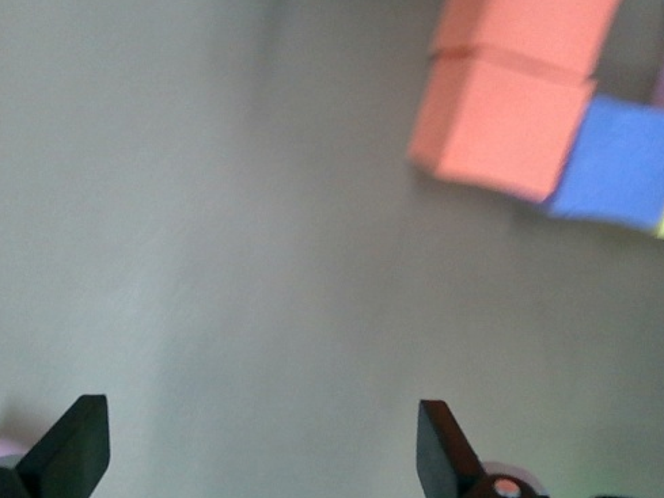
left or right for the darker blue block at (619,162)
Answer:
Right.
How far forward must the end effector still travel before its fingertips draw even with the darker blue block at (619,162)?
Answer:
111 millimetres.
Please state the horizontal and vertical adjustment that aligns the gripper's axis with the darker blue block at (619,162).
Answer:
175 millimetres right, 87 millimetres up.
